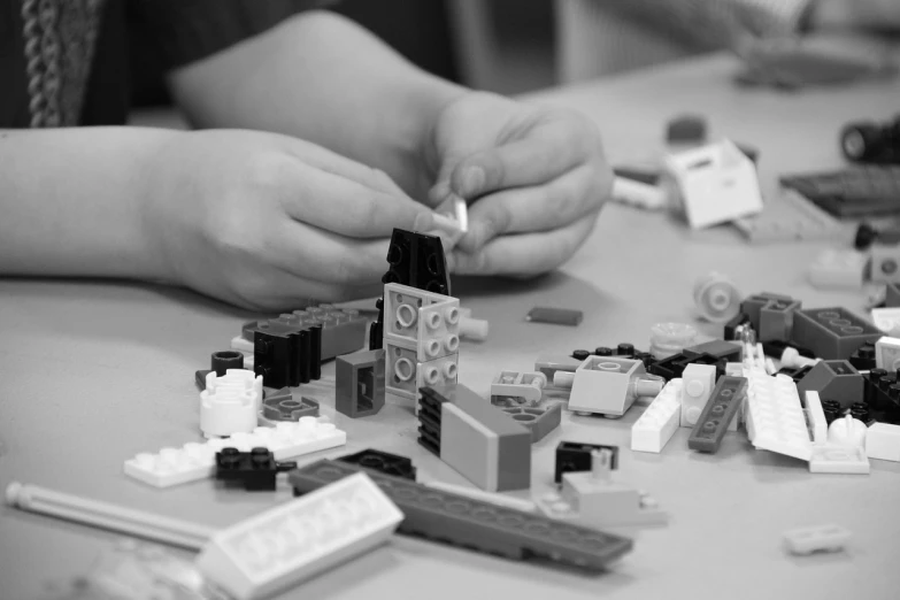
From the lens, the toy building block at (477,520) is about 38.8cm away.
